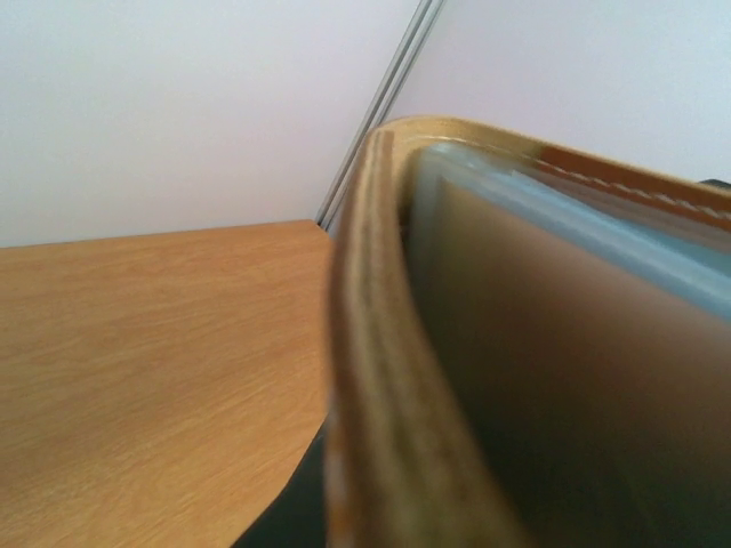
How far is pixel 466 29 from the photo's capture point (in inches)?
29.81

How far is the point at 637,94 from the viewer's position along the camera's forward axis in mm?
634

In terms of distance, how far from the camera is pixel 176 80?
55.0 cm

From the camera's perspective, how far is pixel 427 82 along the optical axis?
813mm

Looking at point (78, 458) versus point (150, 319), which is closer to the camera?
point (78, 458)

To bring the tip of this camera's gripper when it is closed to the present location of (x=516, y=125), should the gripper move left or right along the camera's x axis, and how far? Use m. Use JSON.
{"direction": "right", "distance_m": 0.255}

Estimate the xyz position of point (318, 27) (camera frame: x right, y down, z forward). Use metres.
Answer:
(-0.064, -0.357, 0.654)

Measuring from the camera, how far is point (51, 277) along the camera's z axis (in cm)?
52.1

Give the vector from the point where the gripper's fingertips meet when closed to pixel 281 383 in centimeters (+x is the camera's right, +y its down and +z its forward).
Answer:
(-10.1, 10.6, 46.0)

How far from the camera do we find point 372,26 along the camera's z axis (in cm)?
73.2

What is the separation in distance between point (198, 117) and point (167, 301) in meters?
0.253

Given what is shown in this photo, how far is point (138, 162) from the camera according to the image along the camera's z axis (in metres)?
0.587

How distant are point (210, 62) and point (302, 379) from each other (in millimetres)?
423

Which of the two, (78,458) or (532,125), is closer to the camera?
(78,458)

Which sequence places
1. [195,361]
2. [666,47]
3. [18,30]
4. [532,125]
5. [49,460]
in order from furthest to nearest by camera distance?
[532,125] > [666,47] > [195,361] > [18,30] > [49,460]

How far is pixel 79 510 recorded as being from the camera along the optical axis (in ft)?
1.155

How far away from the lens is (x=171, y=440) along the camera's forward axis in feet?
1.420

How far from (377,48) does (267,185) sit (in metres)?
0.305

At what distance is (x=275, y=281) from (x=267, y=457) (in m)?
0.314

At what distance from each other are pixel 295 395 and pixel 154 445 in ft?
0.565

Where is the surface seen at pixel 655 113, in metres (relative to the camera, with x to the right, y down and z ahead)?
(0.415, -0.222, 0.626)

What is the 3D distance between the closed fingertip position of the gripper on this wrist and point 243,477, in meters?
0.398

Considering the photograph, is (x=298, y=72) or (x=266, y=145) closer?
(x=298, y=72)

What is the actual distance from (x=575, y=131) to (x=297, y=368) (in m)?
0.548

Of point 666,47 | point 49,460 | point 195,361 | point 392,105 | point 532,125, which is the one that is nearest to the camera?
point 49,460

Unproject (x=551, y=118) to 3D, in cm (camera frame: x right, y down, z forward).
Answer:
(30.0, -24.2, 70.5)

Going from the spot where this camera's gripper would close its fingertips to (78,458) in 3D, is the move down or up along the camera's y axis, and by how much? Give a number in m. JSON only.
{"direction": "down", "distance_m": 0.128}
